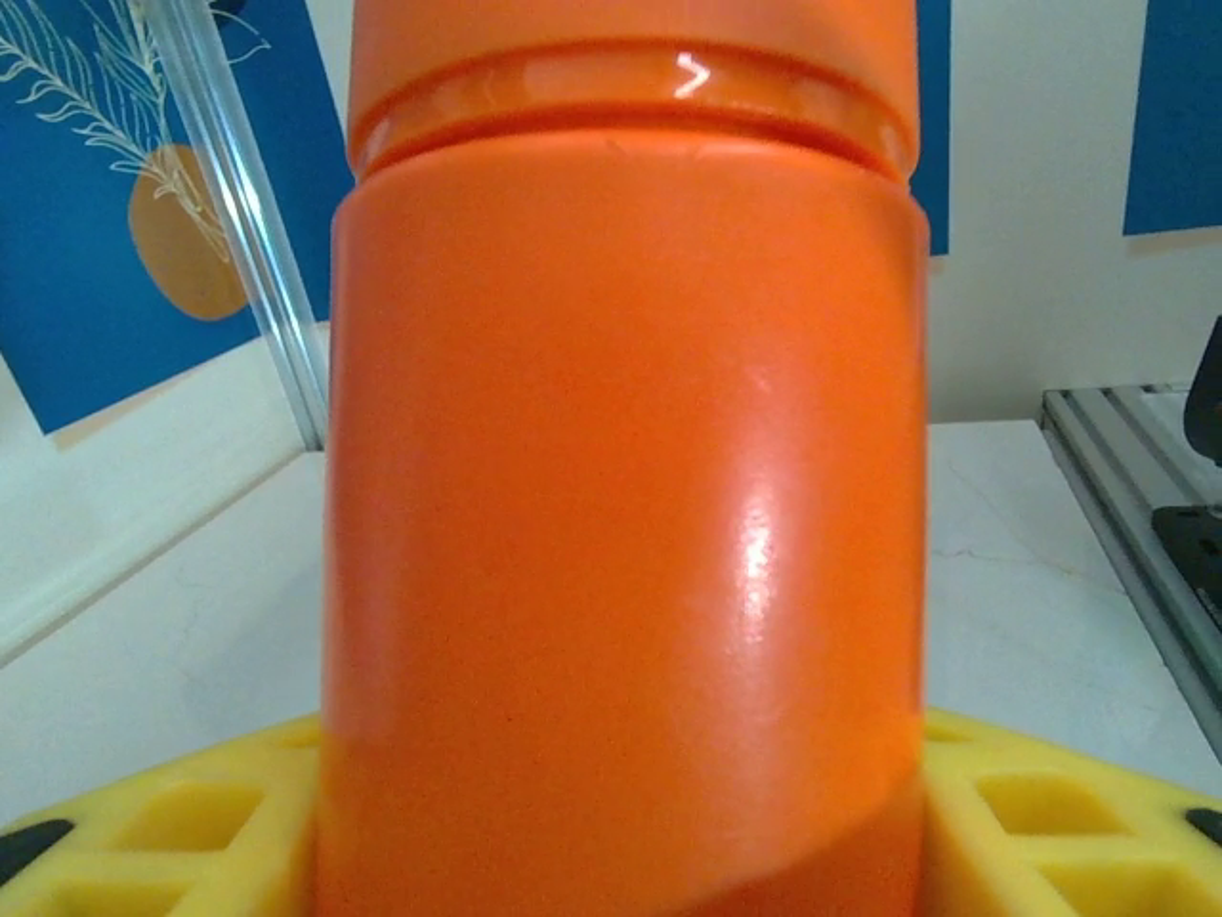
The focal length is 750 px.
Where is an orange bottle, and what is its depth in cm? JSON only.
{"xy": [611, 478], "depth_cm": 5.3}
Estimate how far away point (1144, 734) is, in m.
0.31
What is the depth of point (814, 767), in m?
0.06
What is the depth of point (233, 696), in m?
0.44
